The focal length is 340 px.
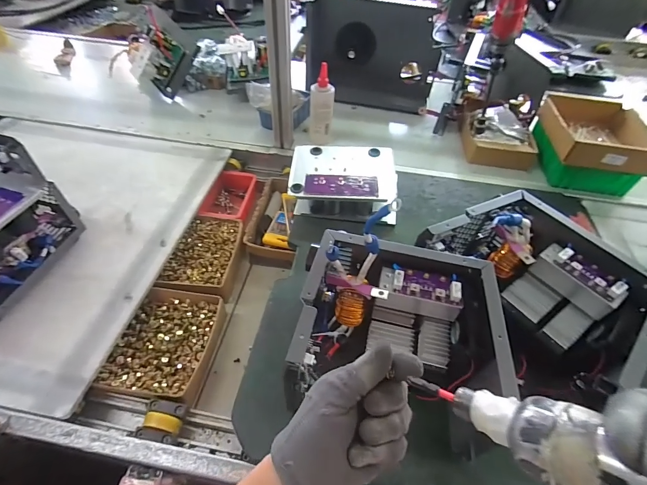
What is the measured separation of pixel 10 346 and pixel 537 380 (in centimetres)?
74.1

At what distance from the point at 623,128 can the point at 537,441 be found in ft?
2.83

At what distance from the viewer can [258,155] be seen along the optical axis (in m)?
0.83

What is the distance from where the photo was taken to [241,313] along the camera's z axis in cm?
61.0

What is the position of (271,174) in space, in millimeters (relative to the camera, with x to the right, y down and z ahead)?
(-127, -165, 817)

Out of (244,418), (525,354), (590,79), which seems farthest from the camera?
(590,79)

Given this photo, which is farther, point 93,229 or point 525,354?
point 93,229

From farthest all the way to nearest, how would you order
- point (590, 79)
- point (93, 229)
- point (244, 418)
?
point (590, 79)
point (93, 229)
point (244, 418)

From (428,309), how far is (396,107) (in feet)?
2.30

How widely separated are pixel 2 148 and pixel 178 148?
1.150ft

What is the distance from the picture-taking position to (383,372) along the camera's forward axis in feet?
0.87

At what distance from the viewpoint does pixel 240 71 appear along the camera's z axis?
2.939 feet

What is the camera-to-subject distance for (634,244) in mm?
675

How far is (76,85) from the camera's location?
42.81 inches

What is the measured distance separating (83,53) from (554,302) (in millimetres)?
1460

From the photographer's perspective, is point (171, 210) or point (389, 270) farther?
point (171, 210)

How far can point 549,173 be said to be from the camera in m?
0.75

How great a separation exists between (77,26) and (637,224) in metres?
2.13

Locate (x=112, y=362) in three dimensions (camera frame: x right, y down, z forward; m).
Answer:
(-0.320, 0.183, 0.511)

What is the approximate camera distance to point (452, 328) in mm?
431

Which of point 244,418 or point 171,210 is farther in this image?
point 171,210

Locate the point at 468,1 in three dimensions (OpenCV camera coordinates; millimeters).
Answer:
(549, -913, 1270)

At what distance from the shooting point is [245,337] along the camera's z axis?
1.901ft
